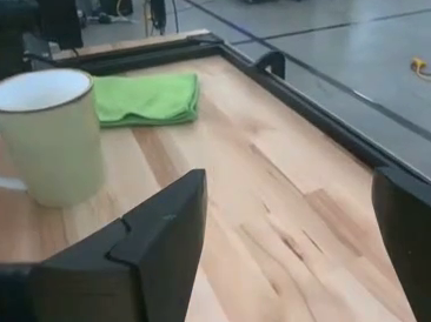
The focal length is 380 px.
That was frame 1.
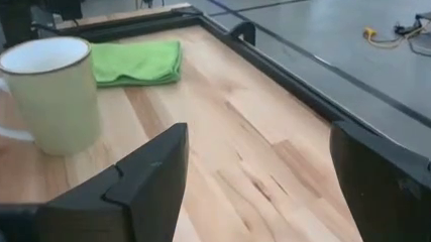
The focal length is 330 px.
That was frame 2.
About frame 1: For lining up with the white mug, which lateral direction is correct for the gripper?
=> left
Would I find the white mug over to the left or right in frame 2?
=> left
